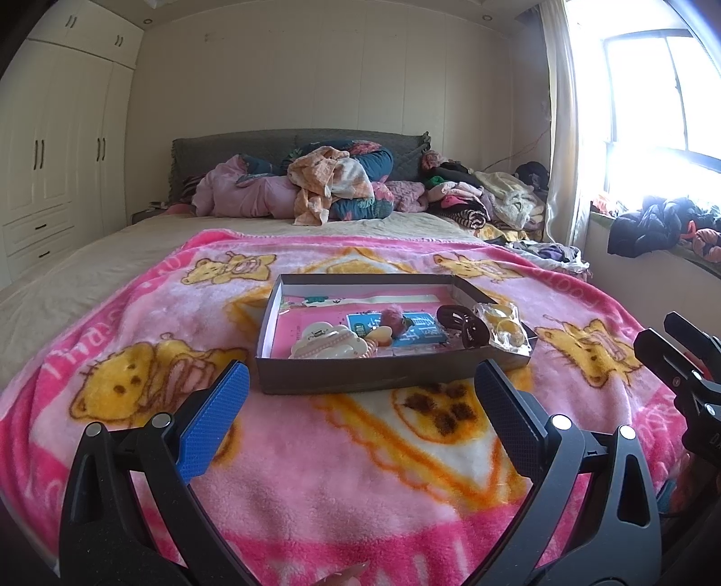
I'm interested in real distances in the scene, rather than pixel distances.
How much distance lies between the spot at pixel [589, 310] and the spot at pixel [354, 82], point to point? Answer in a sentence.
Answer:
It comes to 241.8 cm.
What is the distance between the spot at pixel [182, 455] and the spot at pixel [204, 420], measured point to point? Tell me briefly.
Answer:
Looks like 1.6 cm.
Which one is deeper in the image, the spot at pixel [204, 420] or the spot at pixel [407, 179]? Answer in a sentence.
Answer:
That would be the spot at pixel [407, 179].
How far does the spot at pixel [354, 82] lie from the point of view of this shot? Tell me briefly.
Answer:
Somewhere near 193.2 cm.
Along the viewing direction, how far away is the spot at pixel [138, 356]? Tell me briefly.
Answer:
24.1 cm or so.
